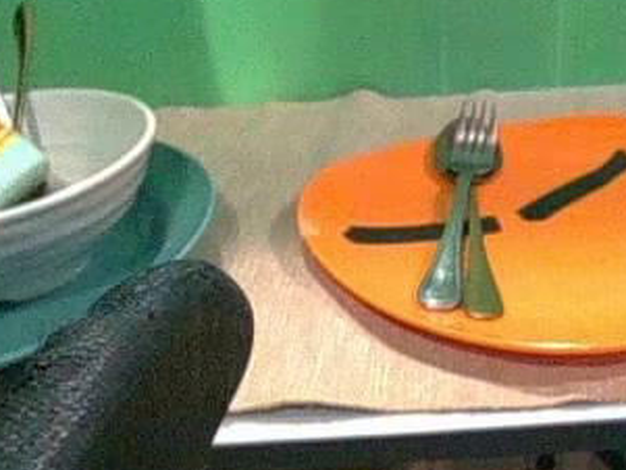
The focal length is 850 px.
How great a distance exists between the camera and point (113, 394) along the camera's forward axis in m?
0.073

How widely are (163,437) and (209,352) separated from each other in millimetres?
14

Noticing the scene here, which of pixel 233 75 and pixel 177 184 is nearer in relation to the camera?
pixel 177 184

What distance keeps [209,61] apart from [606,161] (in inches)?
11.27

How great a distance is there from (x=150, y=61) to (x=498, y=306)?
348 mm

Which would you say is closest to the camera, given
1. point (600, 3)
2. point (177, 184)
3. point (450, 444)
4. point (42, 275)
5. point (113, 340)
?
point (113, 340)

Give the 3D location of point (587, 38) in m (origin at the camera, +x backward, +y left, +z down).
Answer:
(-0.571, -0.191, -0.138)

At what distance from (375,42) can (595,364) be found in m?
0.327

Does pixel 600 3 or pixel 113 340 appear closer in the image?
pixel 113 340

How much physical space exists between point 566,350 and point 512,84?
31.7cm

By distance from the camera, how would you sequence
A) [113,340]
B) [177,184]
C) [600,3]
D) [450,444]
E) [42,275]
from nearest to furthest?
[113,340]
[450,444]
[42,275]
[177,184]
[600,3]

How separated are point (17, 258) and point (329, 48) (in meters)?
0.291

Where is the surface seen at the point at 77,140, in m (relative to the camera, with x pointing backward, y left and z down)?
(-0.465, 0.120, -0.049)

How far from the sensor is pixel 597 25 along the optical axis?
22.29 inches

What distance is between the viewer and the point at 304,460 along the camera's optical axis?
0.323 meters

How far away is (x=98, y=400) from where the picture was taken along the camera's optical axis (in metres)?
0.072

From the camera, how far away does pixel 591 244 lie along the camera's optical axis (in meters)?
0.406

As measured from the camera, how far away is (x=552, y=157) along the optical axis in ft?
1.601

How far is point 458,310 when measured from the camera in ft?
1.208

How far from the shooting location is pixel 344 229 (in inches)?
17.06

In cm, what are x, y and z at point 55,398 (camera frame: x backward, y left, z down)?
(-7.2, 2.0, 1.3)

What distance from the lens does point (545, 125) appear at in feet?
1.659

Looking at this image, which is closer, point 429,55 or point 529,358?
point 529,358
